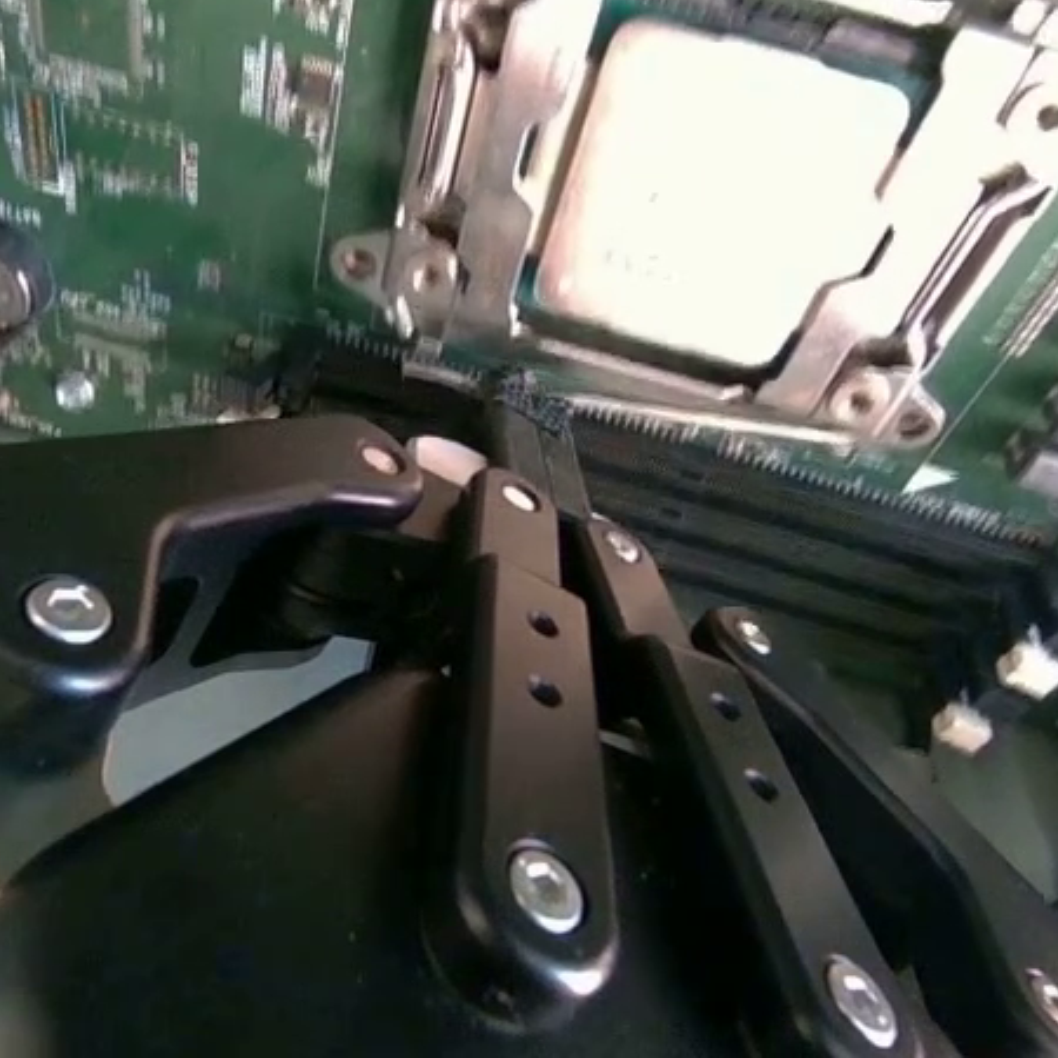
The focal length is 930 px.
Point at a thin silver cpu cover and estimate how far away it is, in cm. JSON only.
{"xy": [732, 158], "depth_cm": 12.1}
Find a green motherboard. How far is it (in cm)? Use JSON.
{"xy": [177, 106], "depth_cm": 14.0}
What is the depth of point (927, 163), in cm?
11.8
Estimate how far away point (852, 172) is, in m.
0.120
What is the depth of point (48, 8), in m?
0.134
